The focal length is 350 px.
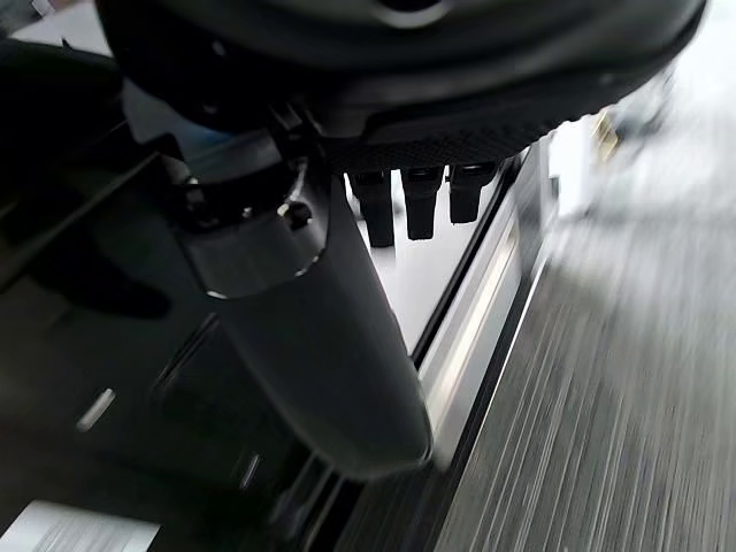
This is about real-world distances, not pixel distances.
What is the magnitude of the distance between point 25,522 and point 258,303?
15.0cm

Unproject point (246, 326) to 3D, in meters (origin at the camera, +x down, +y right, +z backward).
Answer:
(0.007, -0.022, -0.063)

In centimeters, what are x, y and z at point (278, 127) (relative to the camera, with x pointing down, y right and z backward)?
(-2.5, -1.4, -5.3)

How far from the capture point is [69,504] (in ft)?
0.442

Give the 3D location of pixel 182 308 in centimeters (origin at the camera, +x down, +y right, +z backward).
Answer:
(1.0, -9.0, -16.9)

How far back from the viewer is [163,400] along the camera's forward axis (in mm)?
162

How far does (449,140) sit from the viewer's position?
62 mm

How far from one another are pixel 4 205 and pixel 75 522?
4.90 inches

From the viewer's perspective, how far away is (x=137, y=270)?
0.108 metres

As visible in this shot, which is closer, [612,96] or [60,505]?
[612,96]

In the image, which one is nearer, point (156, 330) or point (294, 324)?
point (294, 324)

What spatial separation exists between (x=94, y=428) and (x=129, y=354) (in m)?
0.031

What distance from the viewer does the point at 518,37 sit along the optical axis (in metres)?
0.043

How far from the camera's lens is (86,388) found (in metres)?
0.141

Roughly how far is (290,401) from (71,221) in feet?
0.270

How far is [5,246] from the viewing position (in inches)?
3.75

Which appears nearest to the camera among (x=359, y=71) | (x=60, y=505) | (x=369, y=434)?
(x=359, y=71)

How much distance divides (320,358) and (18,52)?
0.643ft

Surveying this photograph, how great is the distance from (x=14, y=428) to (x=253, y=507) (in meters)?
0.119

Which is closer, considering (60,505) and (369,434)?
(369,434)

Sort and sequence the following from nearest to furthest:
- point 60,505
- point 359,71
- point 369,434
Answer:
1. point 359,71
2. point 369,434
3. point 60,505

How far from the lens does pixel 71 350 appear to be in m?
0.137

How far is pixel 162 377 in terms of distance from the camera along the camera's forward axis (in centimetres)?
16.2
